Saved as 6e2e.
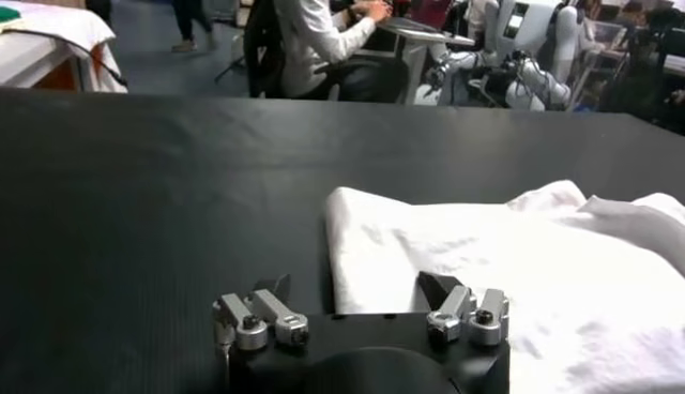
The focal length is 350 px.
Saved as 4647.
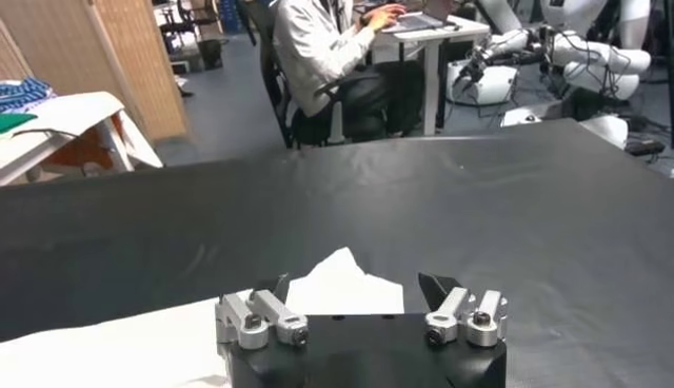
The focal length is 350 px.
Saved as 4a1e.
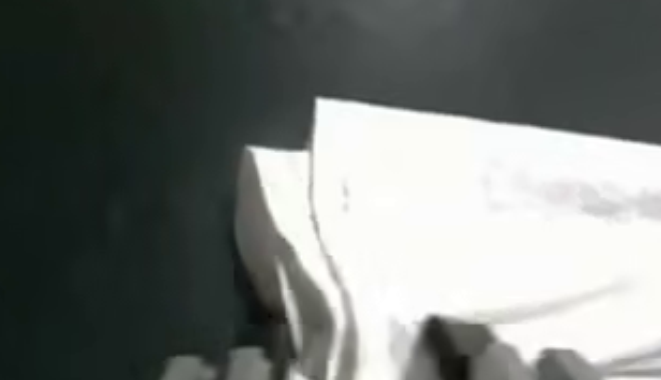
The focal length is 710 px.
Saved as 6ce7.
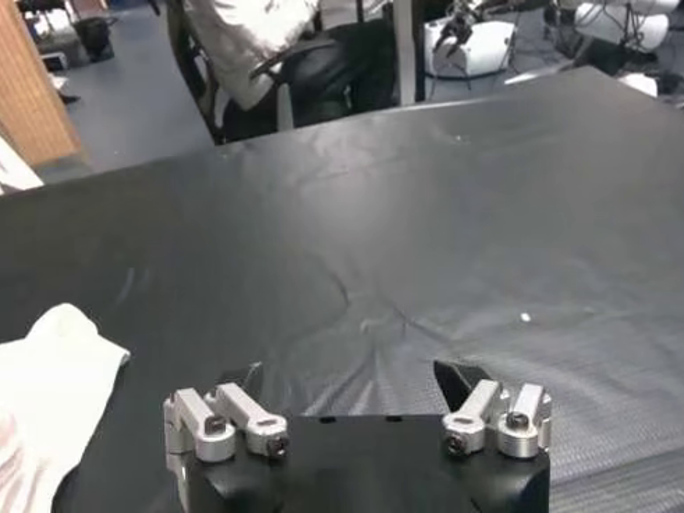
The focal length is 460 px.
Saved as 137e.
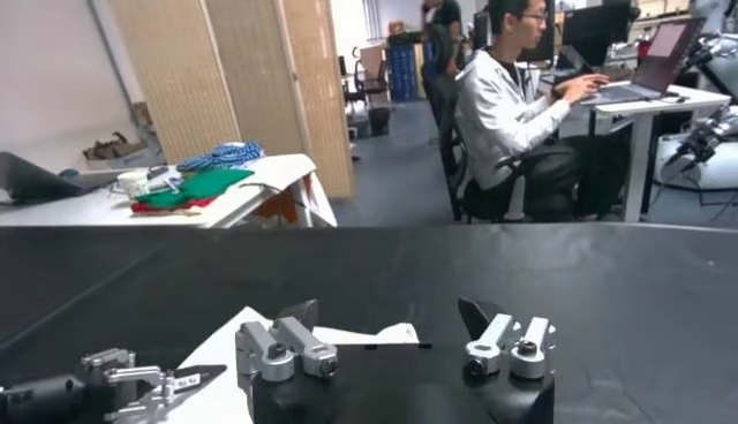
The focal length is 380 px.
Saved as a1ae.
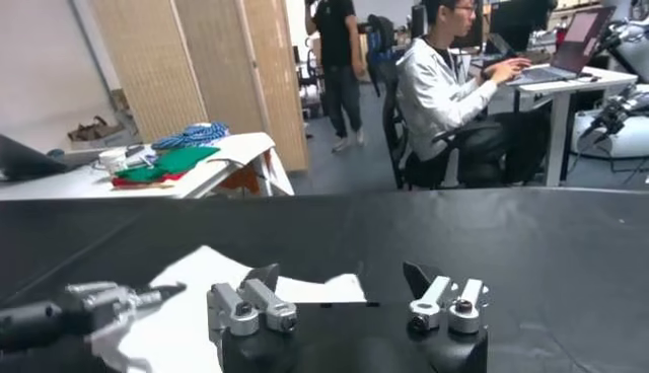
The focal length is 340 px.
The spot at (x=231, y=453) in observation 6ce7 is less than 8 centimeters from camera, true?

No

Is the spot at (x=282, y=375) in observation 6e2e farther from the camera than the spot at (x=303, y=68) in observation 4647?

No

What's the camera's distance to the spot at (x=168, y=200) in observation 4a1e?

Roughly 30.7 centimeters

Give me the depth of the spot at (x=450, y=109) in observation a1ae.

Roughly 147.8 centimeters

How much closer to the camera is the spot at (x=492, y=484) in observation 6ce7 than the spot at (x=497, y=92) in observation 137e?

138.5 centimeters

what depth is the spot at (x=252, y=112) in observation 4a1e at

Roughly 33.7 centimeters

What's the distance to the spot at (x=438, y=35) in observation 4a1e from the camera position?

Roughly 36.7 centimeters

